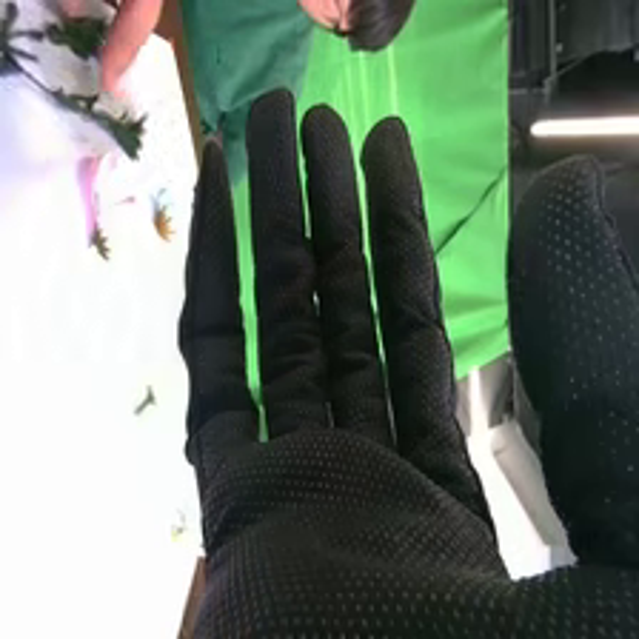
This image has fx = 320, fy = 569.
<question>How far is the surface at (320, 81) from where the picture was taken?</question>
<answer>139.5 cm</answer>
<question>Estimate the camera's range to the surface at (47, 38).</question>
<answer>22.6 cm</answer>
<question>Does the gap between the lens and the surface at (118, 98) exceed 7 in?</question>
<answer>Yes</answer>
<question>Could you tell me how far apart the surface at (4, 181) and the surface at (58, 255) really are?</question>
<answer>3.4 cm</answer>
